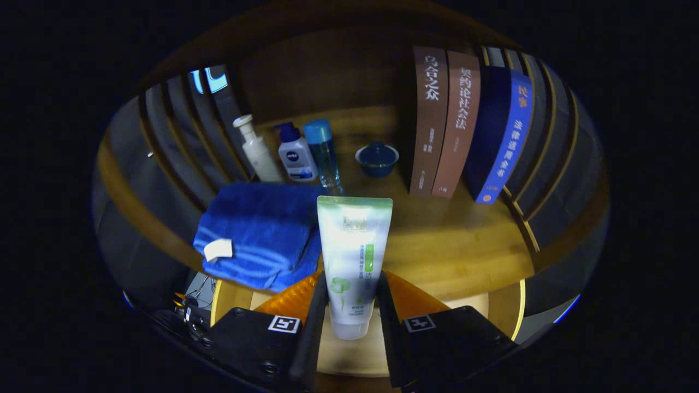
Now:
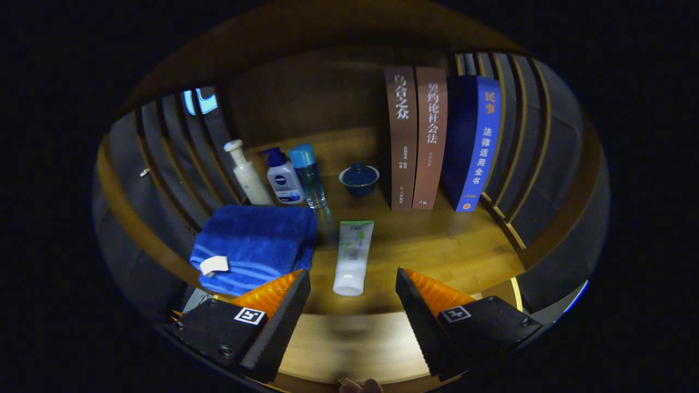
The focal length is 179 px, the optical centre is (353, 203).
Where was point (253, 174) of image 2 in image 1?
[263, 150]
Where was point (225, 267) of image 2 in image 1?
[229, 253]
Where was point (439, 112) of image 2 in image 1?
[471, 98]
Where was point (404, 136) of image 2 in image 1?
[432, 117]
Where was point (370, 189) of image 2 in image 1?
[388, 171]
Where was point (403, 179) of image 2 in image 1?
[426, 162]
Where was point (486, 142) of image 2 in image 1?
[515, 135]
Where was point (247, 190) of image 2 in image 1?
[256, 166]
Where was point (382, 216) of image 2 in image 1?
[399, 201]
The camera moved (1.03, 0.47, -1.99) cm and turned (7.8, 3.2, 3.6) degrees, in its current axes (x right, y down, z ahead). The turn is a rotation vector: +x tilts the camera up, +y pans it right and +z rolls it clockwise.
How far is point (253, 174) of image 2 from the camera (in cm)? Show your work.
Same point in image 1: (263, 150)
Lens distortion: too large to triangulate
Depth by eye ≈ 30.1 cm
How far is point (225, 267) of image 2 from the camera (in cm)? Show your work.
Same point in image 1: (229, 253)
Lens distortion: too large to triangulate
Depth by eye ≈ 17.9 cm
